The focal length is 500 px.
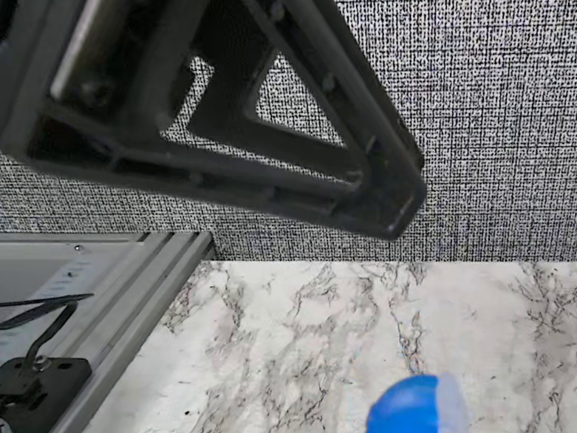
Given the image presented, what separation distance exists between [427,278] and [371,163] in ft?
1.282

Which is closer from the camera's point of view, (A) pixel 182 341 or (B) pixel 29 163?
(B) pixel 29 163

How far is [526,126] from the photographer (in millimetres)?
487

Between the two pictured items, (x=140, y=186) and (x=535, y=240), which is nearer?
(x=140, y=186)

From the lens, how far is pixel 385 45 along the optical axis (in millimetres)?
497

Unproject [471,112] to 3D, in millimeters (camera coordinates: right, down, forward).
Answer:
(190, -100, 498)

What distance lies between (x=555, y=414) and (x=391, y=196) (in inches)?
11.08

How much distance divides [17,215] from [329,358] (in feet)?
1.473

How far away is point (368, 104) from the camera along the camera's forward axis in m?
0.111

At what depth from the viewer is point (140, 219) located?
0.637 metres

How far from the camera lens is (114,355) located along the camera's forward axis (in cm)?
44.4

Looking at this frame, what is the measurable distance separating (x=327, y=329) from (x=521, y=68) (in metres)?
0.301

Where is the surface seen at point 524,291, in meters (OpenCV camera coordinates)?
(0.227, 0.066, 0.438)

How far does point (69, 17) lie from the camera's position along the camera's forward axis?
9.8 centimetres

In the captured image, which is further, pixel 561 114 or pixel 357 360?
pixel 561 114

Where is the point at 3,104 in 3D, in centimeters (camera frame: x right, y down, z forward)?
(-4.9, -1.7, 10.5)

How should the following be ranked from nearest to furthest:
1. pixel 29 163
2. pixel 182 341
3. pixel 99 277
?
pixel 29 163 < pixel 182 341 < pixel 99 277

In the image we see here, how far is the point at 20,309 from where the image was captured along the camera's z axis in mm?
532

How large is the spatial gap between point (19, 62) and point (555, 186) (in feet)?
1.711

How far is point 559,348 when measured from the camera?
362 millimetres

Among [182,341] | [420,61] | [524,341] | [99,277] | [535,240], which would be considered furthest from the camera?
[99,277]

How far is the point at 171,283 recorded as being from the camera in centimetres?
54.0

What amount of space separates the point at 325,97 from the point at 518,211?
0.480 meters
